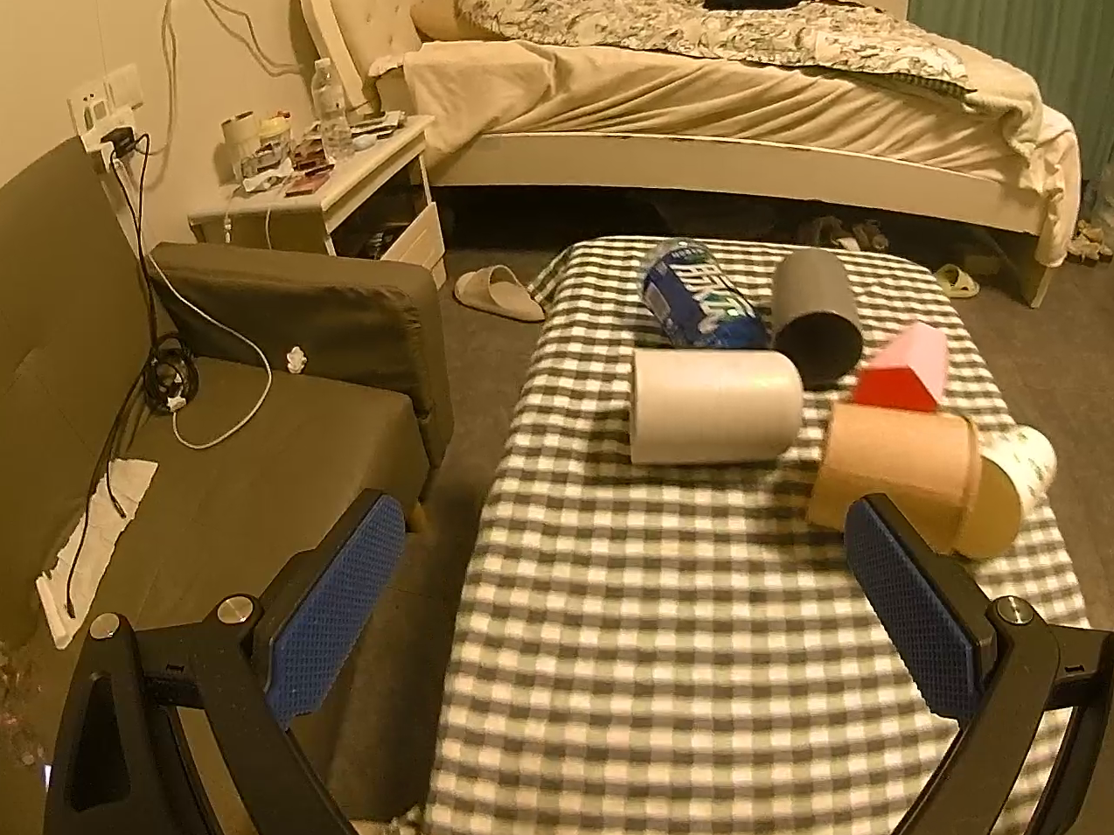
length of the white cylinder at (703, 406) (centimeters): 10.2
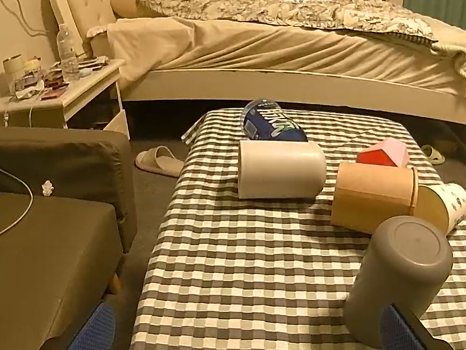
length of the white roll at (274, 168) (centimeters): 10.2
